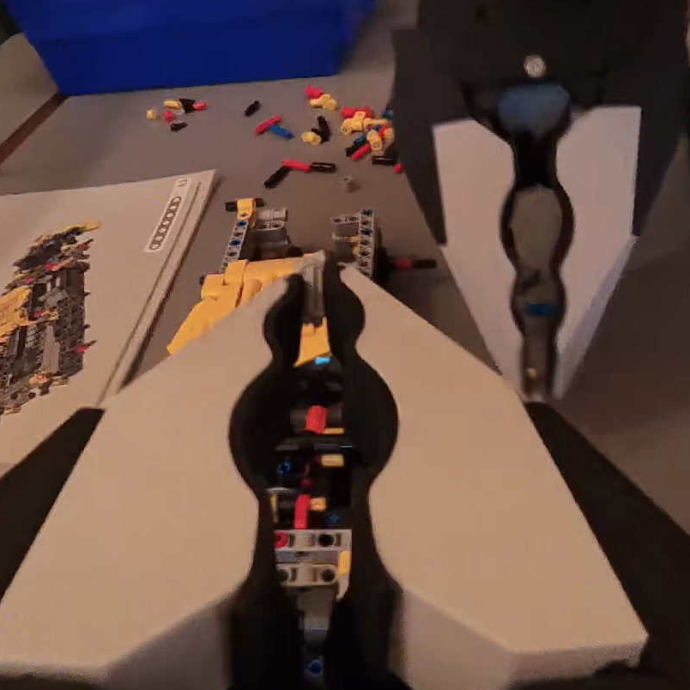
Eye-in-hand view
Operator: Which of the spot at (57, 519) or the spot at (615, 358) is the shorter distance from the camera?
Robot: the spot at (57, 519)
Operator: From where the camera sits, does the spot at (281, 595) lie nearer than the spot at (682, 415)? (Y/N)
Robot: Y
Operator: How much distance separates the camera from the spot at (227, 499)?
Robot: around 8.0 cm
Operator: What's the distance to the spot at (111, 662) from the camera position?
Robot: around 6.3 cm
